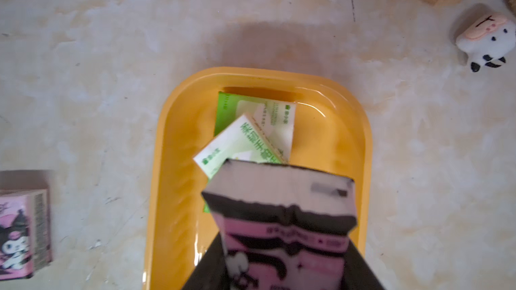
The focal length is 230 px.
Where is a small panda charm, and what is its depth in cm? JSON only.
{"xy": [490, 43], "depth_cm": 22.5}
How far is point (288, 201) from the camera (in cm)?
6.9
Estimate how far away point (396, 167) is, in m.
0.246
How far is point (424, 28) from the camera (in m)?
0.250
